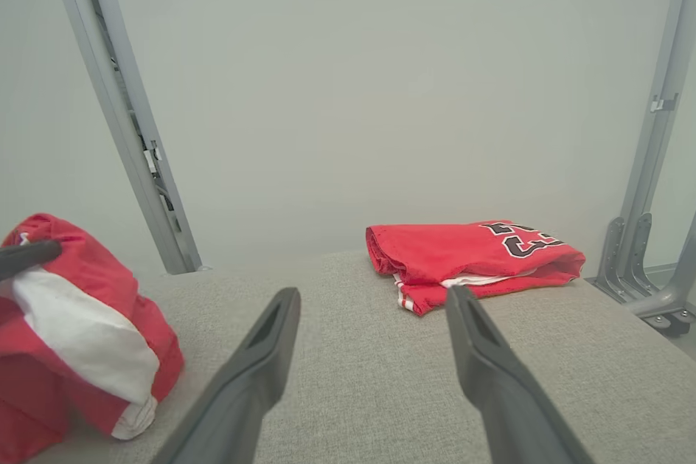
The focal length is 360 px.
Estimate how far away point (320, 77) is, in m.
0.632
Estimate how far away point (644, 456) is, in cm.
20.6
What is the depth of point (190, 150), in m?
0.657
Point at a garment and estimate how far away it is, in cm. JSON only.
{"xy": [498, 257], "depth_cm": 39.2}
